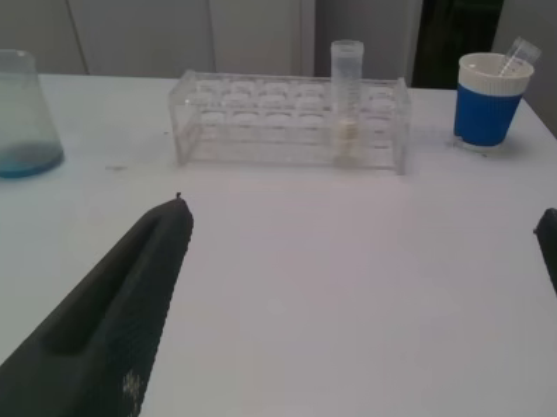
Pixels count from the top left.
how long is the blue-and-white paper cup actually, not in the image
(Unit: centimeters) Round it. Roughly 10 cm.
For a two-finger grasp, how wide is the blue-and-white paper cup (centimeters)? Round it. Roughly 6 cm.
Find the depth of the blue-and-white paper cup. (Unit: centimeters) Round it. Roughly 47 cm.
